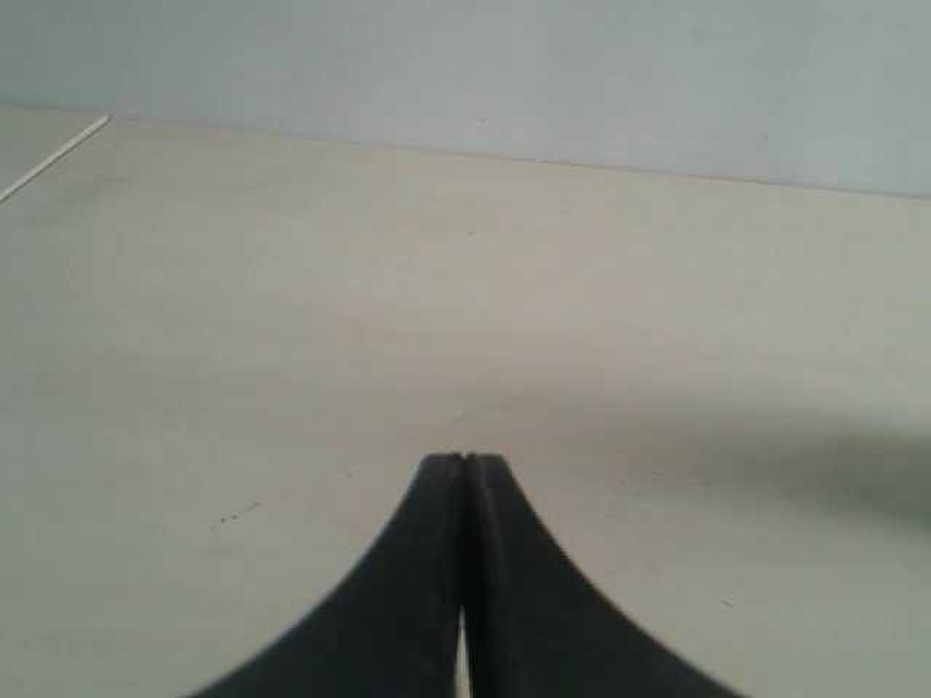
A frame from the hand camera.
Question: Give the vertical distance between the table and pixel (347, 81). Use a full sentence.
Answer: Relative to the table, the height of pixel (347, 81) is 2.1 in.

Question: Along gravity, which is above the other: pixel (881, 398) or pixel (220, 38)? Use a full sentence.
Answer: The one that's higher is pixel (220, 38).

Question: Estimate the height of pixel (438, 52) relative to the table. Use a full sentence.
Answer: Relative to the table, the height of pixel (438, 52) is 3.4 in.

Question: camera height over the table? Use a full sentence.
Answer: The camera is 10.5 in above the table.

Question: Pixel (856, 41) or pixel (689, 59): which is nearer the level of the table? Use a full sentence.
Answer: The one that's lower is pixel (689, 59).

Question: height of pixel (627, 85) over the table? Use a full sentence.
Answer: Measured up from the table, pixel (627, 85) is at 2.9 in.

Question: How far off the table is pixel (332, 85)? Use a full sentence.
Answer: Measured up from the table, pixel (332, 85) is at 2.0 in.

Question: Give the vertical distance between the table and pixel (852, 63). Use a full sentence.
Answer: Measured up from the table, pixel (852, 63) is at 4.2 in.

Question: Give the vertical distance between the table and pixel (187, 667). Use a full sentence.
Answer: Measured up from the table, pixel (187, 667) is at 0.0 in.

